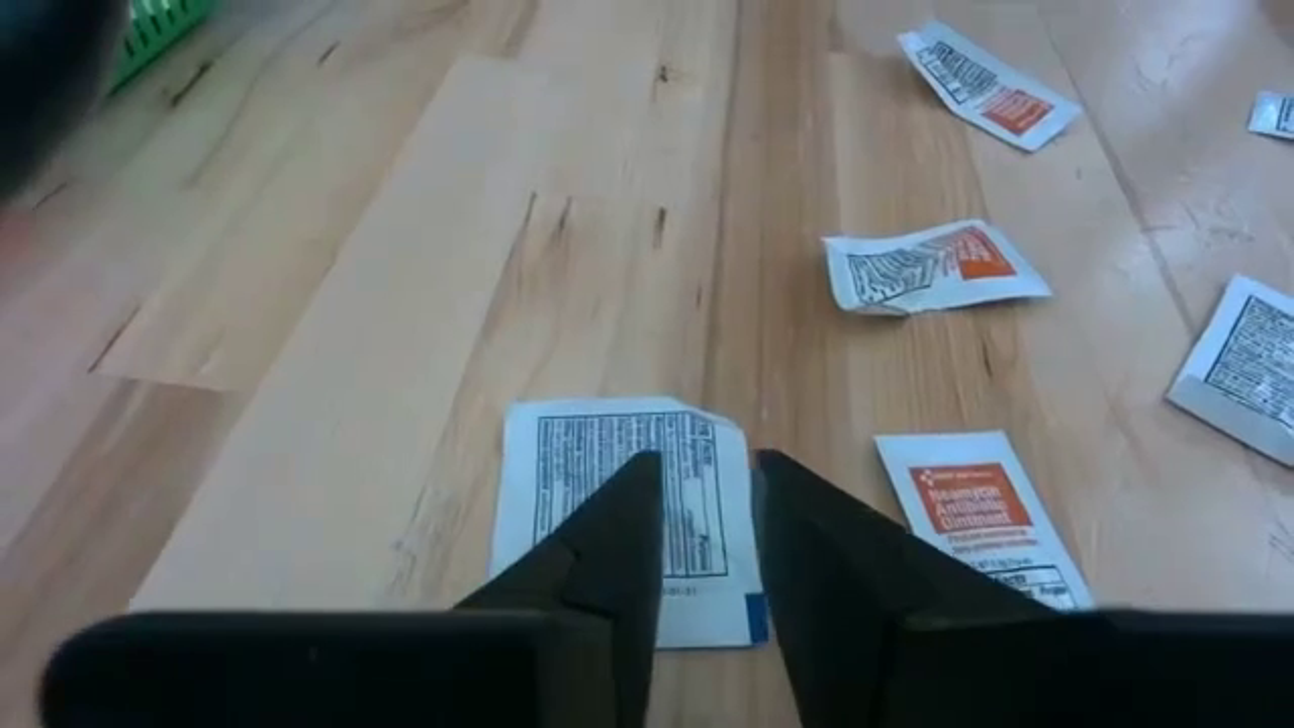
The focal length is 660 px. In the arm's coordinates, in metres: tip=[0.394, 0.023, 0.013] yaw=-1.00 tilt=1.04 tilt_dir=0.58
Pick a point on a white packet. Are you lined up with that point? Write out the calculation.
White packet: at (694, 496)
Where the gripper would land if lowered straight down: (705, 542)
Error right in the image ≈ -0.002 m
Error up in the image ≈ 0.010 m
Image right, in the arm's axes = (cos(yaw), sin(yaw)) = (cos(-1.00), sin(-1.00)) = (0.540, -0.841)
Image up, in the arm's axes = (-sin(yaw), cos(yaw)) = (0.841, 0.540)
Move = error right × image right + error up × image up = -0.002 × (0.540, -0.841) + 0.010 × (0.841, 0.540) = (0.007, 0.007) m
Goal = tip + move = (0.394, 0.023) + (0.007, 0.007) = (0.401, 0.030) m
Length of the move = √(0.007² + 0.007²) = 0.010 m
Lined up (within 0.02 m)? 0.010 < 0.02, so yes
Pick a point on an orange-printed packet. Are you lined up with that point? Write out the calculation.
Orange-printed packet: at (965, 508)
Where the gripper would land if lowered straight down: (705, 542)
Error right in the image ≈ 0.053 m
Error up in the image ≈ 0.007 m
Image right, in the arm's axes = (cos(yaw), sin(yaw)) = (cos(-1.00), sin(-1.00)) = (0.540, -0.841)
Image up, in the arm's axes = (-sin(yaw), cos(yaw)) = (0.841, 0.540)
Move = error right × image right + error up × image up = 0.053 × (0.540, -0.841) + 0.007 × (0.841, 0.540) = (0.035, -0.041) m
Goal = tip + move = (0.394, 0.023) + (0.035, -0.041) = (0.429, -0.018) m
Length of the move = √(0.035² + (-0.041)²) = 0.054 m
Lined up (within 0.02 m)? 0.054 ≥ 0.02, so no
